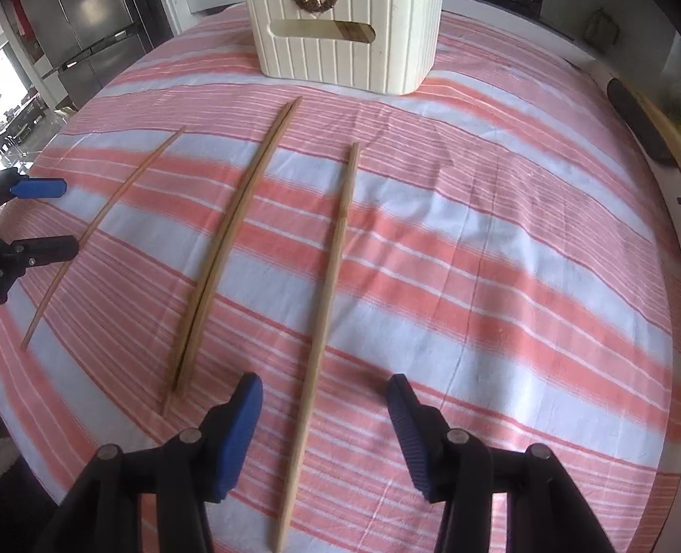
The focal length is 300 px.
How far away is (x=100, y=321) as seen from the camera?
0.430ft

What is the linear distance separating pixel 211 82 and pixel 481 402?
1.162ft

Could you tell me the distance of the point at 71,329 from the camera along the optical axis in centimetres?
12.8

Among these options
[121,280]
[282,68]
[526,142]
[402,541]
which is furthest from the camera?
[282,68]

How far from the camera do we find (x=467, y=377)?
0.120m

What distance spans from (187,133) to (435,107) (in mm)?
205

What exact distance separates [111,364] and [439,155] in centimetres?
24.0

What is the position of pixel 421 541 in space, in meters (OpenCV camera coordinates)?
(0.038, 0.112, 0.085)

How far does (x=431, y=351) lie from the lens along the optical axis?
127 mm

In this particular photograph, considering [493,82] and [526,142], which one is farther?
[493,82]

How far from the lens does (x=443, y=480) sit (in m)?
0.061

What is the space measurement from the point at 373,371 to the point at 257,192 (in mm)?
120

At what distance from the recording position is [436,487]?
0.060m

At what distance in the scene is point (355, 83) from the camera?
21.3 centimetres

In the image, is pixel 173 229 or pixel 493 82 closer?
pixel 173 229

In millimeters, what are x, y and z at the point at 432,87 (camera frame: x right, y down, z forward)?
(86, -174, 220)

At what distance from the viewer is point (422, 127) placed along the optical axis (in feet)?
0.630

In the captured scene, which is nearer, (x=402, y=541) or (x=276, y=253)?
(x=402, y=541)

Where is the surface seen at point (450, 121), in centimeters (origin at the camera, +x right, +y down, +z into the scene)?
(8.7, -12.3, 19.8)

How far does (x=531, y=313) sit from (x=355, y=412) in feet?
0.338

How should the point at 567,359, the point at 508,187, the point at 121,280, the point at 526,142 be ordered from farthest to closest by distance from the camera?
the point at 526,142, the point at 508,187, the point at 121,280, the point at 567,359

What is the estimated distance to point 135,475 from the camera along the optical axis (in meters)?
0.053
